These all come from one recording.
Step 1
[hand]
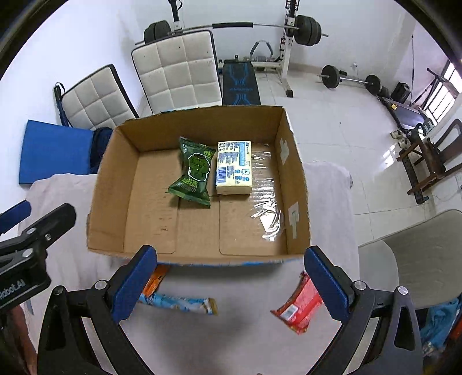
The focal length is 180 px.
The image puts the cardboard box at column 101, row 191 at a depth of 0.27 m.
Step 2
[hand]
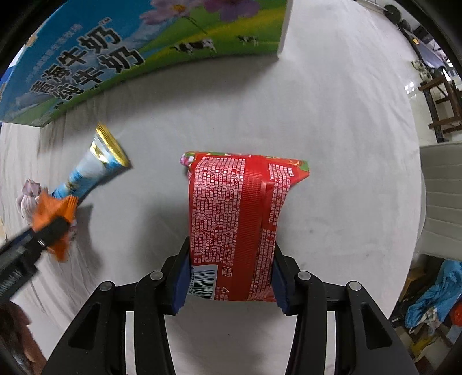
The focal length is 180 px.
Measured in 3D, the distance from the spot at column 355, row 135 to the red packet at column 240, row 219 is 0.14 m.
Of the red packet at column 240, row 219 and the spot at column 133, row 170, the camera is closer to the red packet at column 240, row 219.
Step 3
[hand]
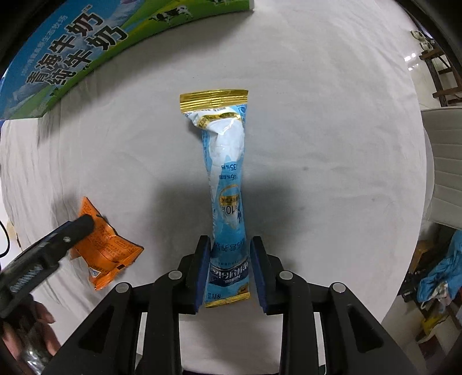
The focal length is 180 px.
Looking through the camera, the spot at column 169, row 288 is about 0.07 m away.
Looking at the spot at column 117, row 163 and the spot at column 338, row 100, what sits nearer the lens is the spot at column 338, row 100.
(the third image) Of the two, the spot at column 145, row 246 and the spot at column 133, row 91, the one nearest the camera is the spot at column 133, row 91.
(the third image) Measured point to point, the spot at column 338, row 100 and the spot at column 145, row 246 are 0.21 m apart.
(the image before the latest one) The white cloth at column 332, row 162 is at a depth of 0.13 m.
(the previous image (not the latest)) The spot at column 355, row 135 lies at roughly 0.13 m from the camera.
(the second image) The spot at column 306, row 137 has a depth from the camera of 0.13 m.
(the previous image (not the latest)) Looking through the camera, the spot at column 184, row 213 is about 0.14 m away.
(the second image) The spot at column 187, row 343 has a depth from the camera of 0.15 m.
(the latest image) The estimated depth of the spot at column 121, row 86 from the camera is 0.12 m.
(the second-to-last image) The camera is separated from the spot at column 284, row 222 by 0.14 m.
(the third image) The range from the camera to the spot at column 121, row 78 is 0.12 m.
